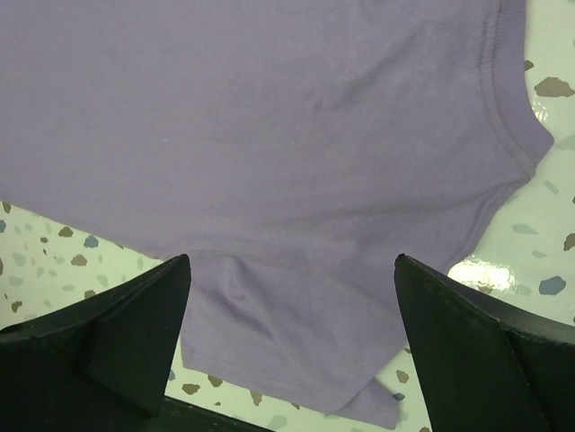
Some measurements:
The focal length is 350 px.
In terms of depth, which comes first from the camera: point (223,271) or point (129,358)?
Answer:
point (129,358)
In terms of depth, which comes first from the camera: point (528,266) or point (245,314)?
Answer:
point (528,266)
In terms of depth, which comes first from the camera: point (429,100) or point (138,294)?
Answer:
point (138,294)
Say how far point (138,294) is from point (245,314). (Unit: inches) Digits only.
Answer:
8.1
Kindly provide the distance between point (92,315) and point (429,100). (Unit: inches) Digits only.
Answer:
9.0
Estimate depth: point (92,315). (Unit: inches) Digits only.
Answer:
3.3
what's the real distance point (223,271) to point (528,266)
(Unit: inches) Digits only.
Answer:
8.8
